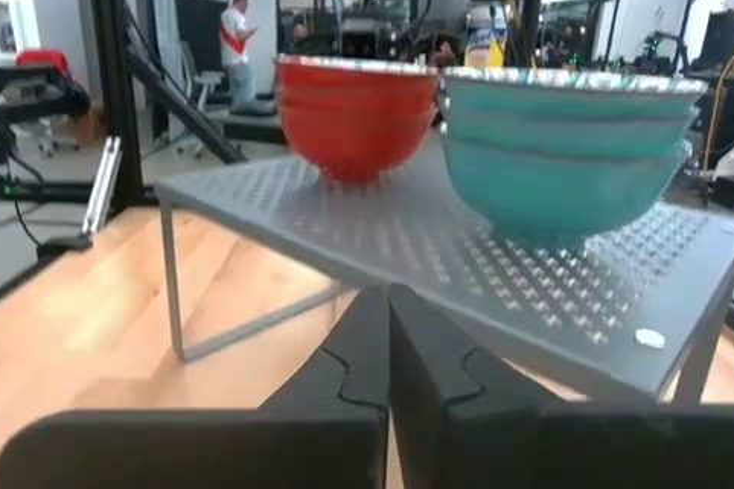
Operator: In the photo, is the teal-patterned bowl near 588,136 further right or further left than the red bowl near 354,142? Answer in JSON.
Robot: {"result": "right"}
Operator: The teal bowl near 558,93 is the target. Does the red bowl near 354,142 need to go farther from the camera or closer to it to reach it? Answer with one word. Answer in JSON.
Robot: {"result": "closer"}
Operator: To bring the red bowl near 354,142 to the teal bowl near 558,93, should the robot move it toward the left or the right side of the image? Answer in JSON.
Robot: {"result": "right"}
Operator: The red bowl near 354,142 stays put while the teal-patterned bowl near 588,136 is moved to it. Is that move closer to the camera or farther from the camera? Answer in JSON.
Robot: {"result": "farther"}
